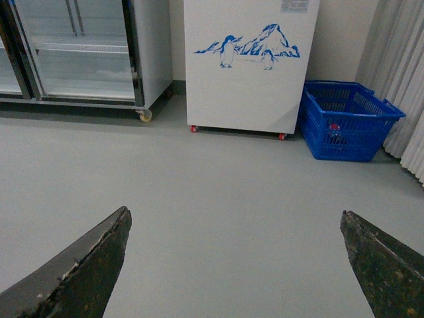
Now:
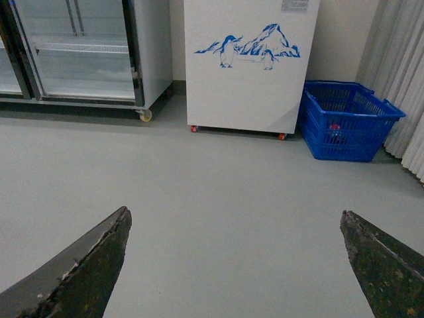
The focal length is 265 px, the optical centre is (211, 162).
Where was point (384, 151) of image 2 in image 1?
[383, 151]
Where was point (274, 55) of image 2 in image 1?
[274, 56]
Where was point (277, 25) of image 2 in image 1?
[277, 25]
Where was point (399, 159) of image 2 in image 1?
[398, 159]
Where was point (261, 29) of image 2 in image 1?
[261, 29]
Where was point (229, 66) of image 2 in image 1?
[229, 66]
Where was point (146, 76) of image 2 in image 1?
[145, 76]
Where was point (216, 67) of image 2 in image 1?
[216, 67]
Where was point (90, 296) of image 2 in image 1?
on the gripper
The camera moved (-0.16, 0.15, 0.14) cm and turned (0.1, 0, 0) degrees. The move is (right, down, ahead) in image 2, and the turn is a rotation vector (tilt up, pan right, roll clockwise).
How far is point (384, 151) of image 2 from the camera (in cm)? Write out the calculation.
In image 1: (383, 151)
Lens distortion: small
With the camera's turn undone = (383, 151) rotated by (-0.1, 0, 0) degrees = (383, 151)
Disparity in x = 383 − 384 = -1 px, too small to triangulate
Estimated depth ≈ 118.8 cm
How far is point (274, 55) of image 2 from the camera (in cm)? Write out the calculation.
In image 1: (274, 56)
Lens distortion: small
With the camera's turn undone = (274, 56) rotated by (-0.1, 0, 0) degrees = (274, 57)
Disparity in y = 57 − 55 = 2 px, too small to triangulate
Estimated depth ≈ 111.7 cm
